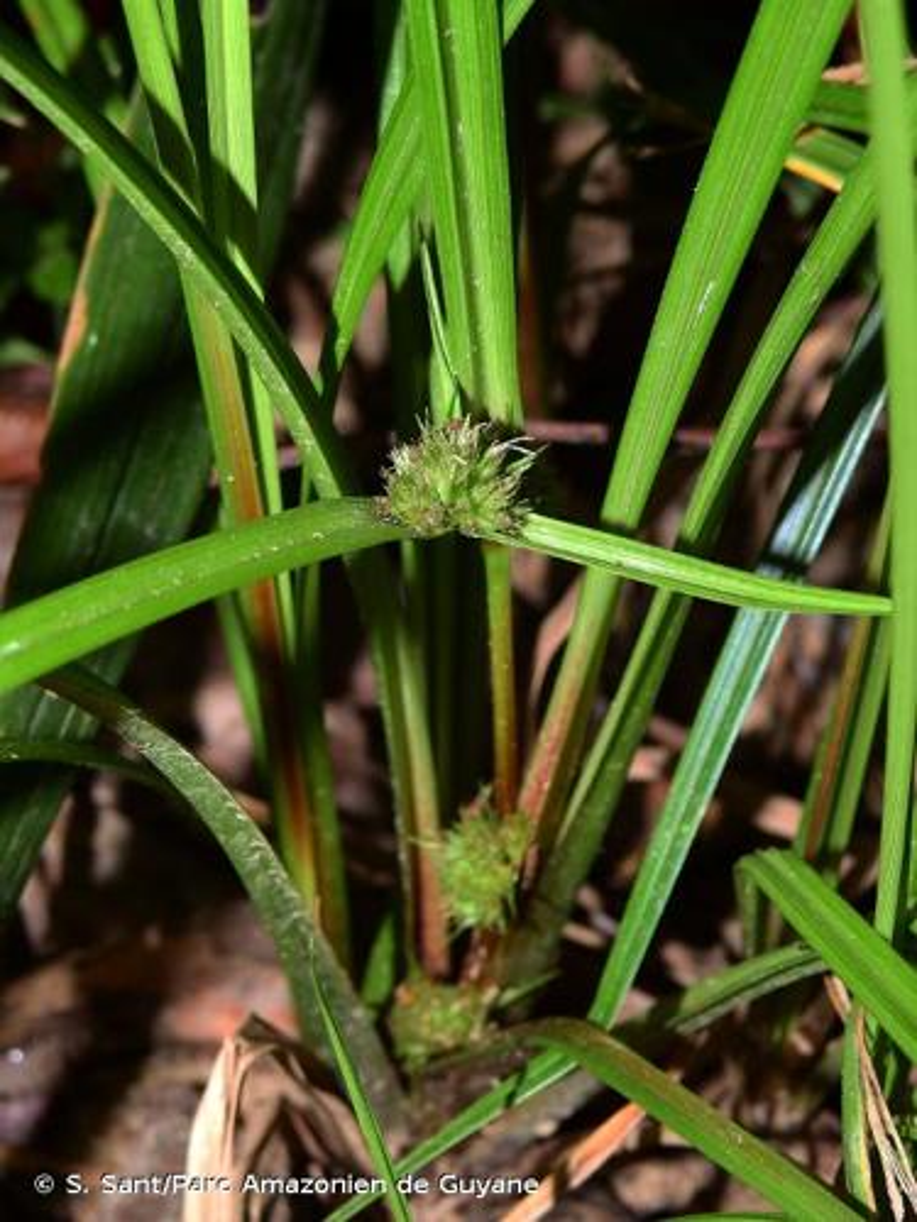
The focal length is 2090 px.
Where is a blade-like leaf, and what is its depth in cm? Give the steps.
Location: (257, 883)
Endpoints: (86, 673), (399, 1123)
Size in pixels = sqrt((399 - 86)^2 + (1123 - 673)^2) = 548 px
Physical size ≈ 5.2 cm
Depth = focal length * physical size / size in pixels = 2090 * 5.2 / 548 = 19.8 cm
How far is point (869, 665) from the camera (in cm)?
20.8
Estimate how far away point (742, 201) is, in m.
0.167
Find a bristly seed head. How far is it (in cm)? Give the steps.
Location: (458, 480)
Endpoints: (387, 490), (529, 468)
Size in pixels = sqrt((529 - 387)^2 + (490 - 468)^2) = 144 px
Physical size ≈ 1.1 cm
Depth = focal length * physical size / size in pixels = 2090 * 1.1 / 144 = 16.0 cm
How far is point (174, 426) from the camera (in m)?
0.225
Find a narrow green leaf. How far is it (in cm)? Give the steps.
Location: (734, 690)
Endpoints: (597, 1017), (866, 362)
Size in pixels = sqrt((866 - 597)^2 + (1017 - 362)^2) = 708 px
Physical size ≈ 7.1 cm
Depth = focal length * physical size / size in pixels = 2090 * 7.1 / 708 = 21.0 cm
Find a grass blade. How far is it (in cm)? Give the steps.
Location: (688, 573)
Endpoints: (497, 534), (883, 612)
Size in pixels = sqrt((883 - 497)^2 + (612 - 534)^2) = 394 px
Physical size ≈ 3.1 cm
Depth = focal length * physical size / size in pixels = 2090 * 3.1 / 394 = 16.4 cm
